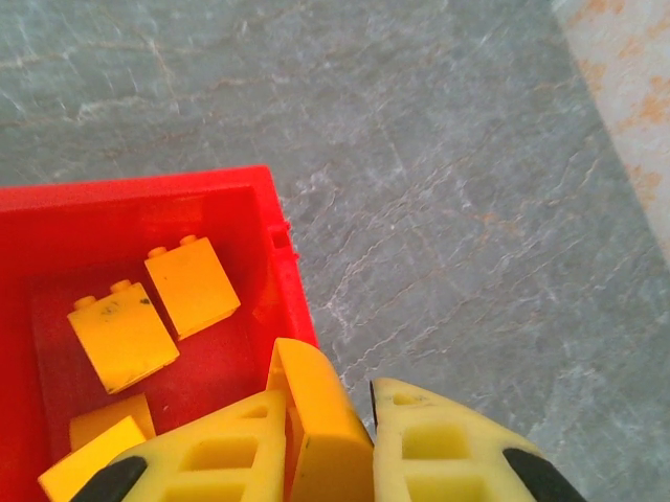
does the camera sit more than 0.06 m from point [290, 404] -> yes
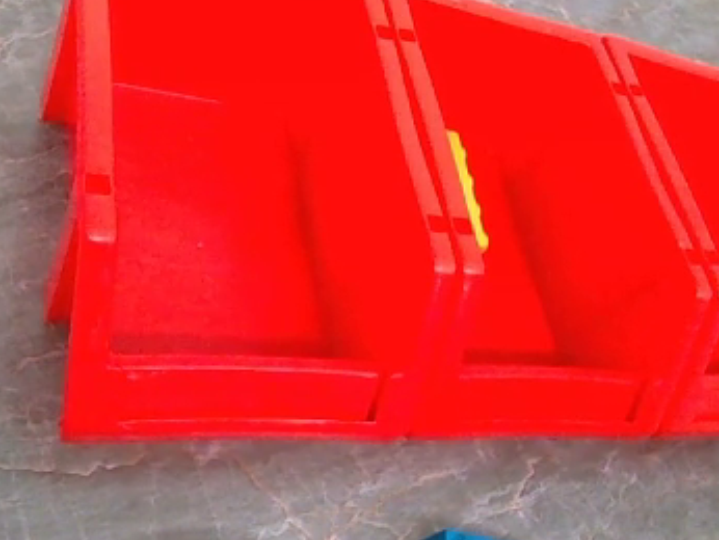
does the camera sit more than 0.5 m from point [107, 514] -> no
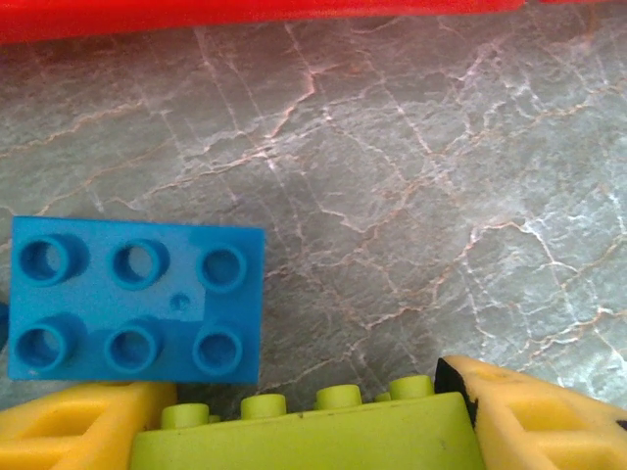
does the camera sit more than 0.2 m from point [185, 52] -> no
